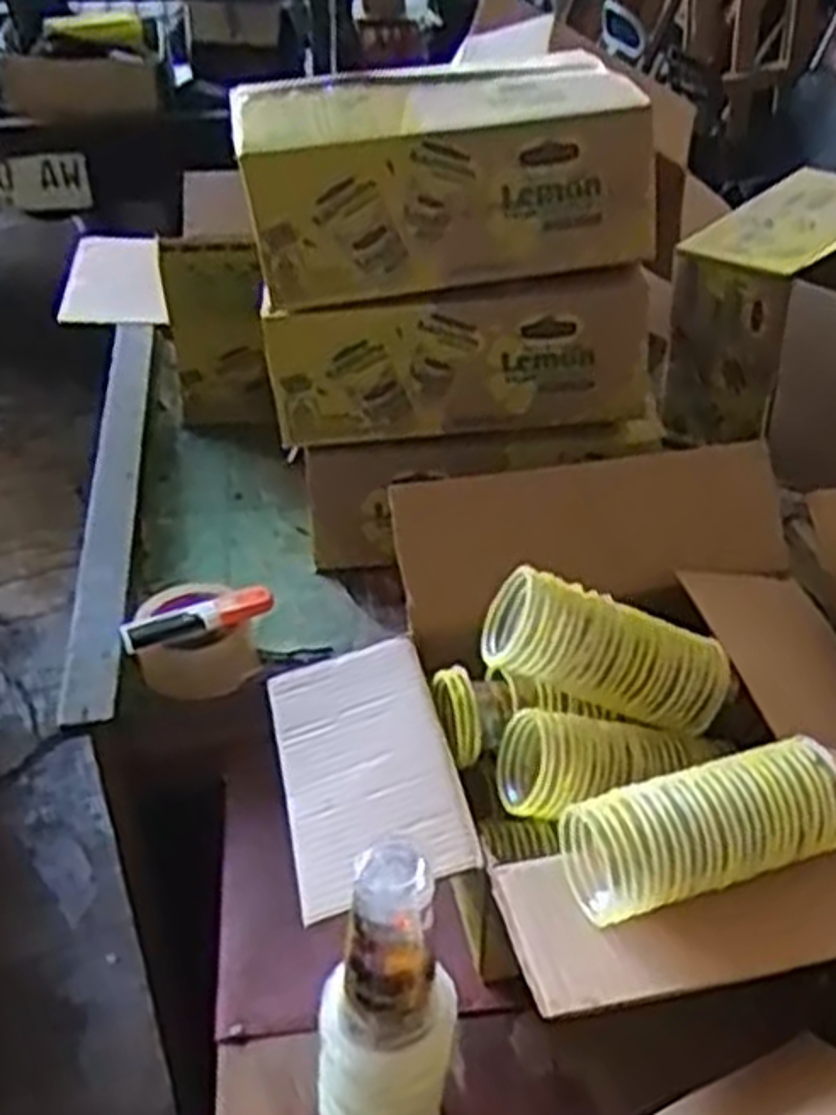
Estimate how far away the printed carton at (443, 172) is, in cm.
100.6
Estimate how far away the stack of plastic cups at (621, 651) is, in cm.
82.7
